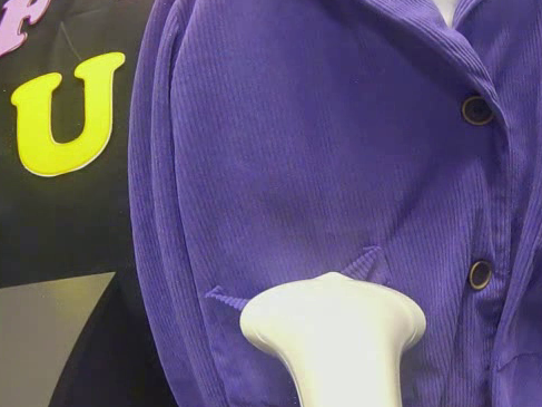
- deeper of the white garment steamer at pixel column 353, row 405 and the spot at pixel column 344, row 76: the spot at pixel column 344, row 76
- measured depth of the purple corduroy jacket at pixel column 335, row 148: 0.216 meters
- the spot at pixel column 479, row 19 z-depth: 0.190 meters
